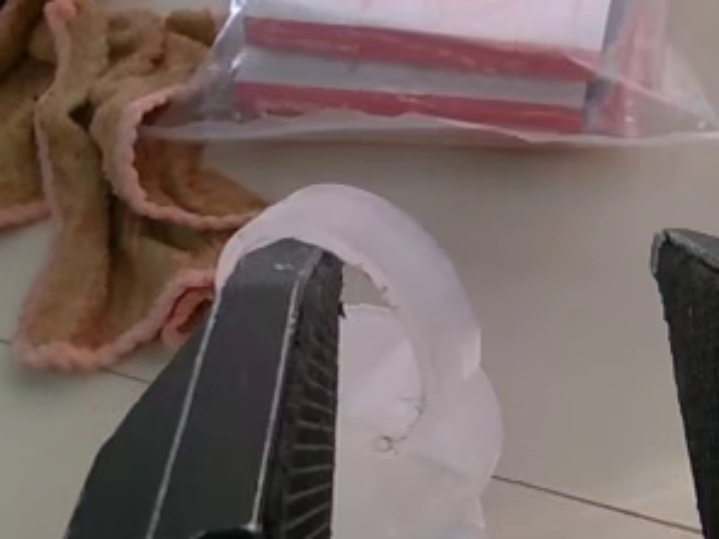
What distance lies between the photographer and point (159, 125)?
41.9cm

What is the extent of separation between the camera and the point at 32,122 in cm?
47.1

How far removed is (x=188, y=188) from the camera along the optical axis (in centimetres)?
42.3

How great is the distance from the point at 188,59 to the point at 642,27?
0.23 meters

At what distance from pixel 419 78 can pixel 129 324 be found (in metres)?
0.16

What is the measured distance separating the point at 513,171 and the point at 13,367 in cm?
23.1

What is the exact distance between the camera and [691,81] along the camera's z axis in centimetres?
40.1

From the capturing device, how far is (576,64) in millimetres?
382

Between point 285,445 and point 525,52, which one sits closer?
point 285,445

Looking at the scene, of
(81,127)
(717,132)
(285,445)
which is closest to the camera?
(285,445)

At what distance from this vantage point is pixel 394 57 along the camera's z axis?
0.41 metres

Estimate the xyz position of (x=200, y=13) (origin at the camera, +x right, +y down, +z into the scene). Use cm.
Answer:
(-8.5, -13.8, 50.3)

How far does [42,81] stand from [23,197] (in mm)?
90

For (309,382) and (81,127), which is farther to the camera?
(81,127)

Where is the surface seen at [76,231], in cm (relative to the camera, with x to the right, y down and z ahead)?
(-12.5, -1.7, 41.9)

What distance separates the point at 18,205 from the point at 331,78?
0.532 feet

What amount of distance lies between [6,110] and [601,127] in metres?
0.32

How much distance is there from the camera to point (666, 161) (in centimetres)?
41.5

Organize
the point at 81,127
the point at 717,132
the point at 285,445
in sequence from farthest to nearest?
the point at 81,127, the point at 717,132, the point at 285,445

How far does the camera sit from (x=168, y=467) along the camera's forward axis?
64mm

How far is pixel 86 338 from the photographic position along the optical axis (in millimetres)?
388

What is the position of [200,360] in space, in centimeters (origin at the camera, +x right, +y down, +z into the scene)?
(-1.2, 0.7, 7.2)
